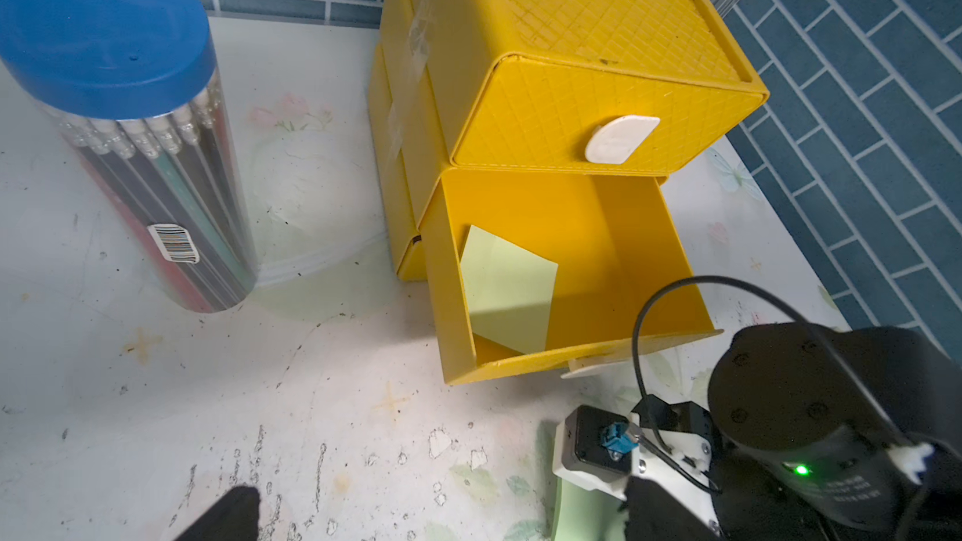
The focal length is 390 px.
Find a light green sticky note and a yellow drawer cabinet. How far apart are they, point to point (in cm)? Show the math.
Light green sticky note: pixel (506, 291), depth ~ 29.4 cm
Yellow drawer cabinet: pixel (561, 15), depth ~ 20.2 cm
Offset in the image plane ~ 14.0 cm
Depth offset = 29.4 - 20.2 = 9.2 cm
Distance = sqrt(offset in the image plane**2 + depth offset**2) = sqrt(14.0**2 + 9.2**2) = 16.8 cm
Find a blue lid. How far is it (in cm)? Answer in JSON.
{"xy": [118, 51], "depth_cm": 13.8}
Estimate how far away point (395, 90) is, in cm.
32.0
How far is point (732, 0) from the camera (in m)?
0.664
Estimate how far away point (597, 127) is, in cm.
22.3
